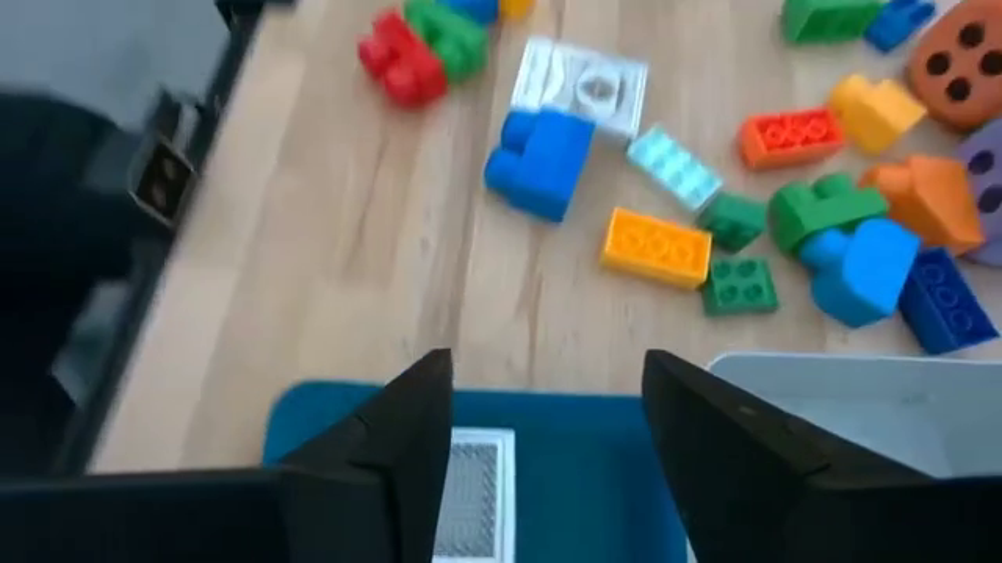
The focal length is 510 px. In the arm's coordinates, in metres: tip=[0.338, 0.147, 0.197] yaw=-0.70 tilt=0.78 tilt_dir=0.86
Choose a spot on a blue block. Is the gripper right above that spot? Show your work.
Blue block: pixel (944, 315)
Going straight down, the gripper lands at: (520, 457)
Error right in the picture ~ 0.265 m
Error up in the picture ~ 0.083 m
Picture right, in the arm's axes = (cos(yaw), sin(yaw)) = (cos(-0.70), sin(-0.70)) = (0.765, -0.644)
Picture up, in the arm's axes = (-sin(yaw), cos(yaw)) = (0.644, 0.765)
Move = error right * picture right + error up * picture up = 0.265 * (0.765, -0.644) + 0.083 * (0.644, 0.765) = (0.256, -0.107) m
Target = tip + move = (0.338, 0.147) + (0.256, -0.107) = (0.594, 0.040) m
Distance to move = sqrt(0.256**2 + (-0.107)**2) = 0.277 m
Lined up (within 0.02 m)? 0.277 >= 0.02, so no
